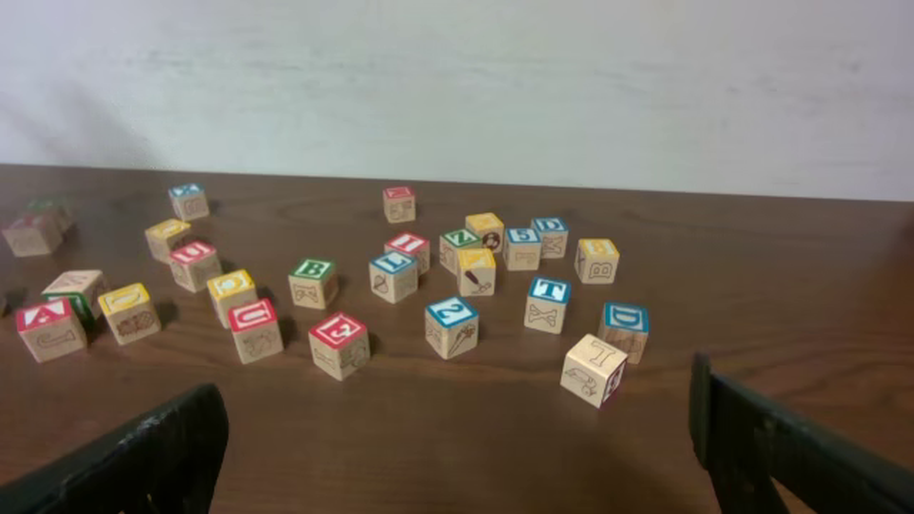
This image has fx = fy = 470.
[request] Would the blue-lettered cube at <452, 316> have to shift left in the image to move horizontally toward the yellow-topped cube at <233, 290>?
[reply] yes
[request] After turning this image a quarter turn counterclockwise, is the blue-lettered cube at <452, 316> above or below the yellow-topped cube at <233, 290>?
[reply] above
